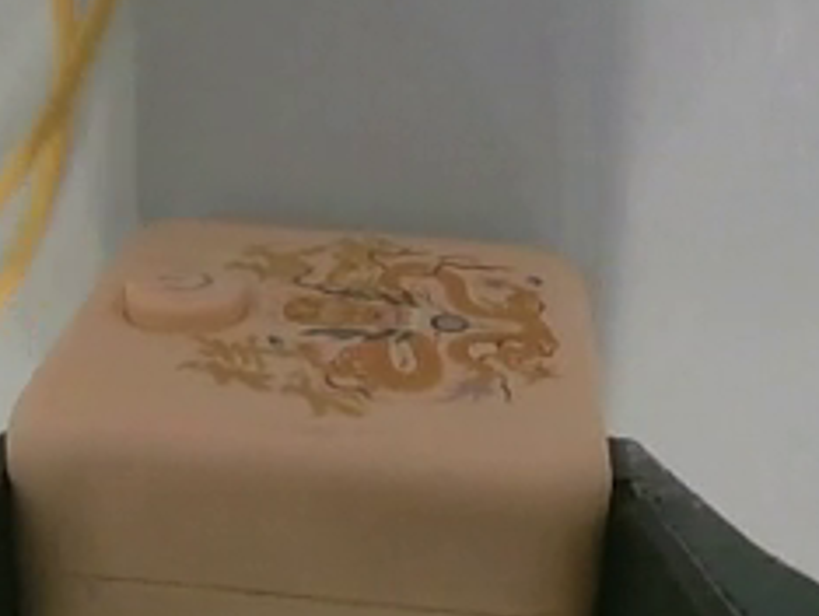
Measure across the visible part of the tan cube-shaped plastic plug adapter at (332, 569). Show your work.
Real size ~ 5.2 cm
Edges: (19, 536), (593, 598)
Size in the image = sqrt((593 - 19)**2 + (598 - 536)**2) = 577 px
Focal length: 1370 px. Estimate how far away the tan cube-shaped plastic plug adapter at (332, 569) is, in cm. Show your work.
Depth = focal length * real size / size in the image = 1370 * 5.2 / 577 = 12.3 cm
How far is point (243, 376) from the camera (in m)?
0.129
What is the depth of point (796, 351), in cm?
17.2
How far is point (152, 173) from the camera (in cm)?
17.3
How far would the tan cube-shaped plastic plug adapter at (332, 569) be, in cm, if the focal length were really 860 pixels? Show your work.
Depth = focal length * real size / size in the image = 860 * 5.2 / 577 = 7.8 cm
